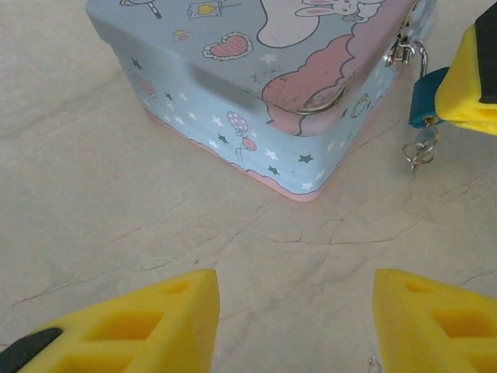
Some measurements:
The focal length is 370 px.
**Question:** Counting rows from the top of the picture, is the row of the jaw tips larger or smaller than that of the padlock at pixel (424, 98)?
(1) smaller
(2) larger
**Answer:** 2

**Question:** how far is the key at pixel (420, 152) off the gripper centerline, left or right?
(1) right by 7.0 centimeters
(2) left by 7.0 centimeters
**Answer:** 1

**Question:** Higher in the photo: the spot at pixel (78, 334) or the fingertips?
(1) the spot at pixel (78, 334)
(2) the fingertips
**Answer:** 2

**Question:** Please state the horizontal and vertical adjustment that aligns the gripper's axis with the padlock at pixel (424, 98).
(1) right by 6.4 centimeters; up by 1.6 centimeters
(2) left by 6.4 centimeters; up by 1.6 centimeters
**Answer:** 1

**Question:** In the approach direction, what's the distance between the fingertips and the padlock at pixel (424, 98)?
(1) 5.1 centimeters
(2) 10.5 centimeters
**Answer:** 2

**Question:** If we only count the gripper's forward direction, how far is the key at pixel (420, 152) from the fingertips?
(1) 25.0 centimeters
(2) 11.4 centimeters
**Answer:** 2

